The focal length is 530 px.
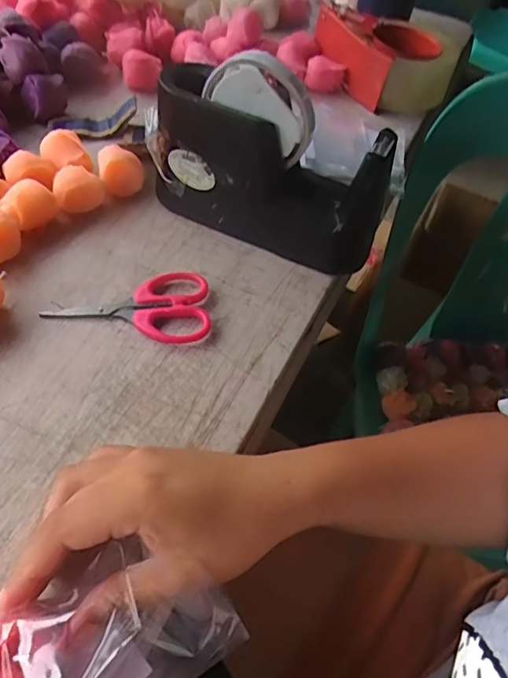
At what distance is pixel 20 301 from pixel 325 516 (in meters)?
0.253

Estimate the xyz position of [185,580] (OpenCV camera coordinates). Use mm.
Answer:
(-31, 110, 240)

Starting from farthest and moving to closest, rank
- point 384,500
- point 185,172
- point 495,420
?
point 185,172 > point 495,420 > point 384,500

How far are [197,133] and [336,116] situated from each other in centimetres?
22.5

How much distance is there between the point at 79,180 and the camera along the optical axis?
41.3cm

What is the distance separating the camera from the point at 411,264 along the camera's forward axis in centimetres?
138.6

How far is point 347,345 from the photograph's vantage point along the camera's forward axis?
121.5 cm

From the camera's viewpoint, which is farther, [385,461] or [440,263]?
[440,263]

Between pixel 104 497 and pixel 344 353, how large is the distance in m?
1.019

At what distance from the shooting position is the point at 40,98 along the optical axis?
1.620ft

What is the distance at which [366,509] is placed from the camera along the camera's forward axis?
0.293 m

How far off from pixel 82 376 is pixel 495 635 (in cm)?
27.0

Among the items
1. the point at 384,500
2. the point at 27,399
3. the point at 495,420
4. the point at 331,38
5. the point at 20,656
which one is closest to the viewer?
the point at 20,656

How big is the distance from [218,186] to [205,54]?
0.228 meters

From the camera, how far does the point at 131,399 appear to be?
1.094 feet

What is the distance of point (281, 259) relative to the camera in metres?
0.420

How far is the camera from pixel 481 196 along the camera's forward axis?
3.979 ft

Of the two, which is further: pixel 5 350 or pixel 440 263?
pixel 440 263

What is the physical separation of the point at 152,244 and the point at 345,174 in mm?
186

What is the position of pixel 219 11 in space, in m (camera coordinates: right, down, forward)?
(-0.041, -0.384, 0.618)

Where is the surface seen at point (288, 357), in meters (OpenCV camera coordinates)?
(0.024, 0.013, 0.371)

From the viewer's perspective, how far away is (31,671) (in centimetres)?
21.2

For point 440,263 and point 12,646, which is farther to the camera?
point 440,263
